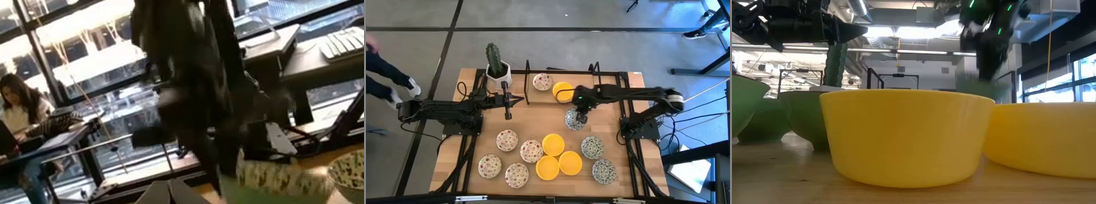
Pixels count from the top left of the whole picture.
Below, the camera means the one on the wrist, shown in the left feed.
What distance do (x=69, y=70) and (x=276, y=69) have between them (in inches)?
95.74

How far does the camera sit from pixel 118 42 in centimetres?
312.6

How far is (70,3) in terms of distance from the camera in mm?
3062

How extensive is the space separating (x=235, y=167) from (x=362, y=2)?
3.208 meters

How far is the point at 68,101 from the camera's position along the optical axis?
3.205m

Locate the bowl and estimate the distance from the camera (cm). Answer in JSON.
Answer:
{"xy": [273, 190], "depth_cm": 35.2}

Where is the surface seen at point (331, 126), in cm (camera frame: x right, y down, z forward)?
(28.0, 4.8, 70.2)

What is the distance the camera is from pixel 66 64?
315.7 cm

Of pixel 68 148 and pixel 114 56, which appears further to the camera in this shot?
pixel 114 56

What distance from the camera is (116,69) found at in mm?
3163

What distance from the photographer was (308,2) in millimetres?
3152

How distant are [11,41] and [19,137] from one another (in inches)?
52.44

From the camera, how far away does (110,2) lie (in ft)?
10.069

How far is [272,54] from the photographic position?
113.8 centimetres

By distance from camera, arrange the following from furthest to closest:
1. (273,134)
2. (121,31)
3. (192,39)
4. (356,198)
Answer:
(121,31) → (273,134) → (356,198) → (192,39)

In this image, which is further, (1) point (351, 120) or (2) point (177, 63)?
(1) point (351, 120)

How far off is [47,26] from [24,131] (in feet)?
4.015

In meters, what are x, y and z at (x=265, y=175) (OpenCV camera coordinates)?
(0.083, 0.075, 0.362)
